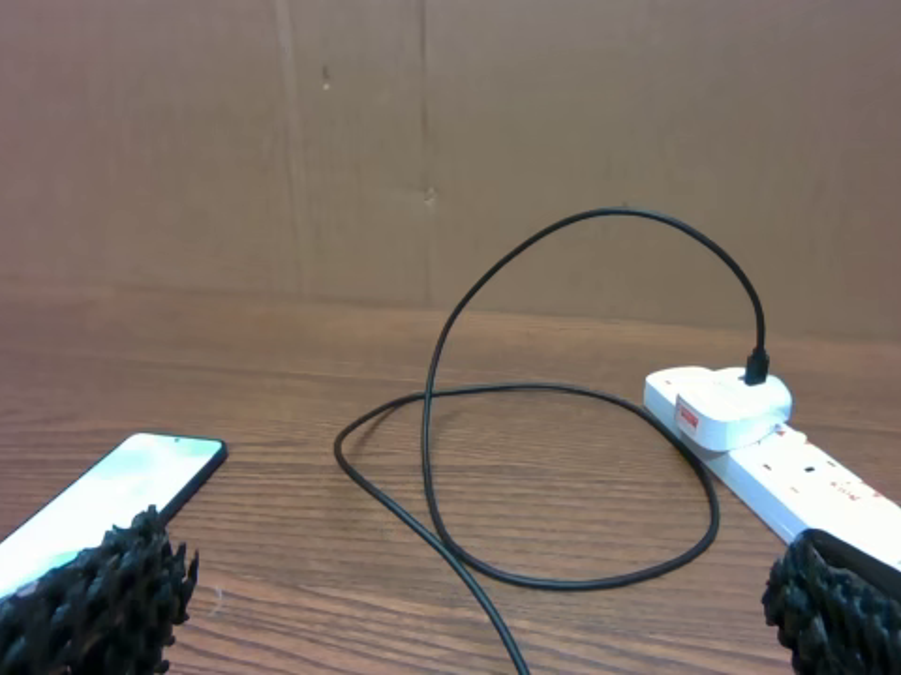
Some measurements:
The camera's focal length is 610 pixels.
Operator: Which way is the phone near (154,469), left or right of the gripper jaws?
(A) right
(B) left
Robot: B
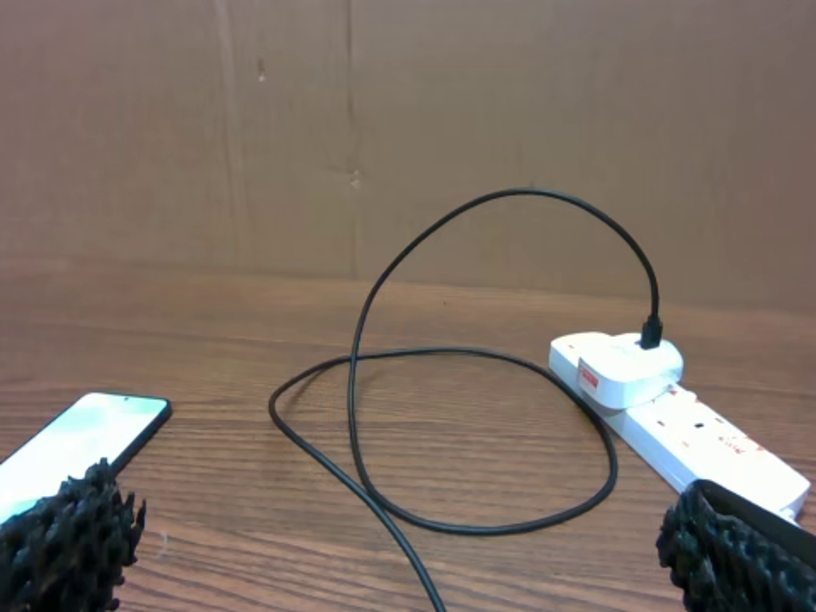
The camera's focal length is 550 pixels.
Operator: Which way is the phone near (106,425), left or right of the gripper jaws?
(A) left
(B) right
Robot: A
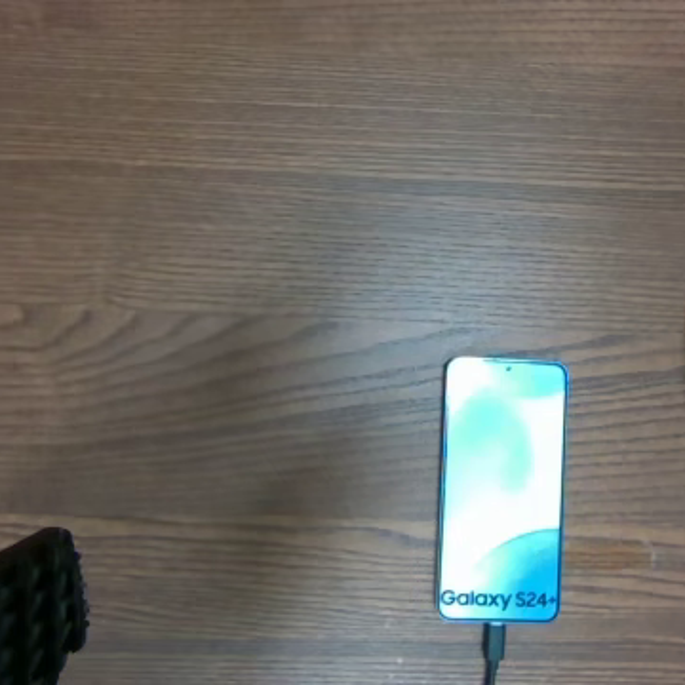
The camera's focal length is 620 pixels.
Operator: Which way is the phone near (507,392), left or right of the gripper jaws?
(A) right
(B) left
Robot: A
